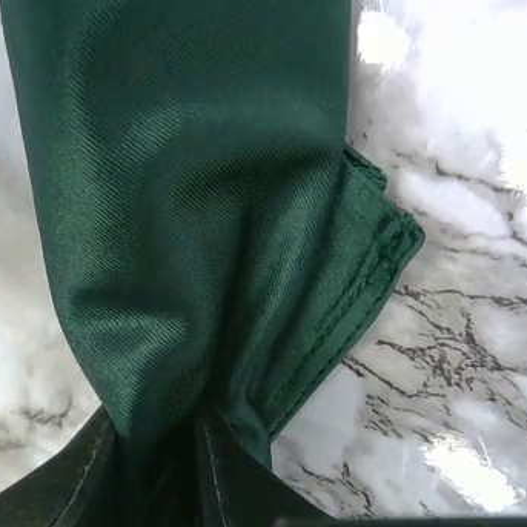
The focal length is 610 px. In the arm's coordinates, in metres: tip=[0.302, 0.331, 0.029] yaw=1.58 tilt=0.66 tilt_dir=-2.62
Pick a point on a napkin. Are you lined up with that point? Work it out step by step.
Napkin: pixel (182, 192)
Going straight down, the gripper lands at: (181, 393)
Offset right in the picture: about 0.015 m
Offset up in the picture: about 0.056 m
Picture right, in the arm's axes = (cos(yaw), sin(yaw)) = (cos(1.58), sin(1.58)) = (-0.009, 1.000)
Picture up, in the arm's axes = (-sin(yaw), cos(yaw)) = (-1.000, -0.009)
Move = offset right * picture right + offset up * picture up = 0.015 * (-0.009, 1.000) + 0.056 * (-1.000, -0.009) = (-0.056, 0.014) m
Target = tip + move = (0.302, 0.331) + (-0.056, 0.014) = (0.246, 0.345) m
Distance to move = sqrt((-0.056)^2 + 0.014^2) = 0.058 m
Lined up (within 0.02 m)? 0.058 >= 0.02, so no
